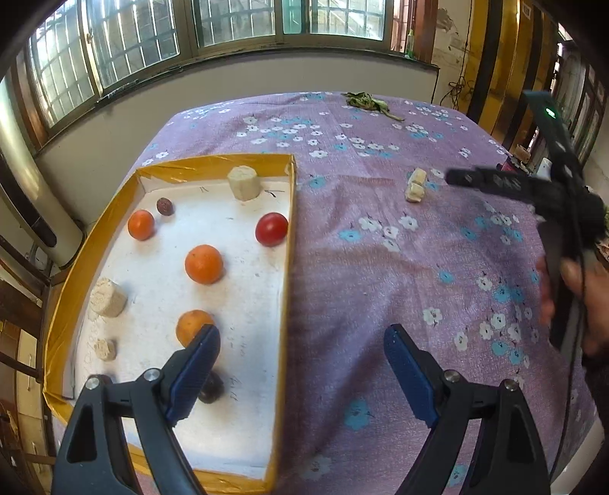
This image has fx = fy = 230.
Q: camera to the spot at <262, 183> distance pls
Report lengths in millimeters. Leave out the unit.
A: 279
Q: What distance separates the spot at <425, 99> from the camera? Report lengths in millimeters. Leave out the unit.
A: 1024
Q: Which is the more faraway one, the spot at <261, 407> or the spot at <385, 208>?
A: spot at <385, 208>
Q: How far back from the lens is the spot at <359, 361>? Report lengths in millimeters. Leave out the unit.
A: 162
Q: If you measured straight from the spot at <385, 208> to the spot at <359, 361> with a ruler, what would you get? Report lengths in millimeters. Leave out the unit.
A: 173
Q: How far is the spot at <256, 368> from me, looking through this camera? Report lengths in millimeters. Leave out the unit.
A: 161
